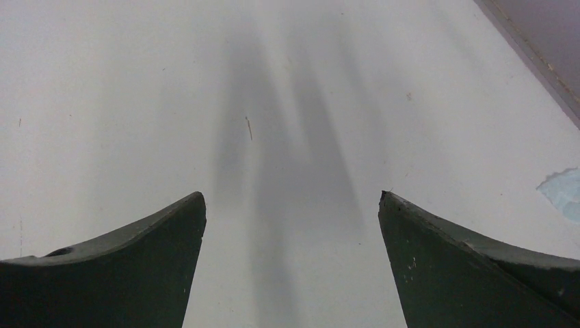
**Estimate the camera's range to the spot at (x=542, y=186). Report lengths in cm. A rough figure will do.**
21cm

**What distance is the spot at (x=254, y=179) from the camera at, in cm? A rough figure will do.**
23cm

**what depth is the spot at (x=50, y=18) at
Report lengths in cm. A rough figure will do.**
36cm

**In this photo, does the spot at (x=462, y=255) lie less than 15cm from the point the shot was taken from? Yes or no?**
Yes

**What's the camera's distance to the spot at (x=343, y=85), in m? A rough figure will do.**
0.27m

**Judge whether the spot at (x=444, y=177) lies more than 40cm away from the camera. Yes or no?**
No

